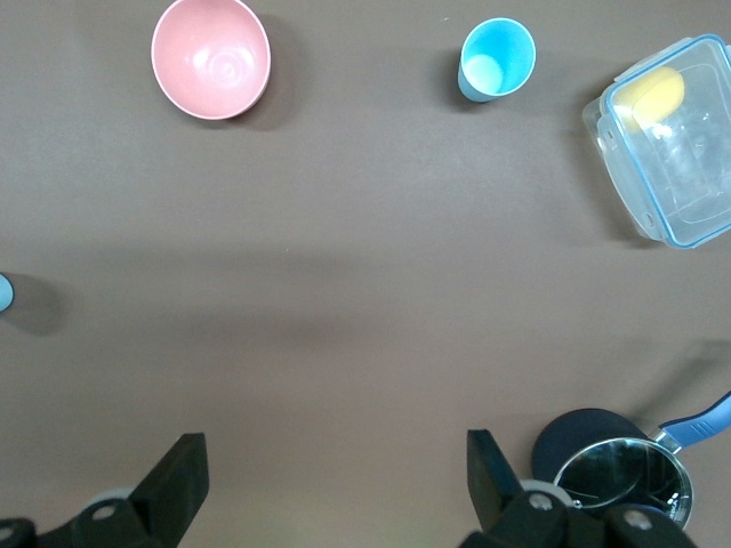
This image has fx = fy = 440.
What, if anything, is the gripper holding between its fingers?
The gripper is not holding anything between its fingers.
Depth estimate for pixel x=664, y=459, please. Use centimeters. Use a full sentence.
The estimated depth of pixel x=664, y=459 from the camera is 53.1 cm.
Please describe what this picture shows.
The picture shows a plain surface, viewed from a gripper with dark fingers, holding a bowl, a cup, a clear container with a yellow item inside, a pan with a glass lid, and a partly visible light blue object at the left edge.
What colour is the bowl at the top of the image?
The bowl is pink.
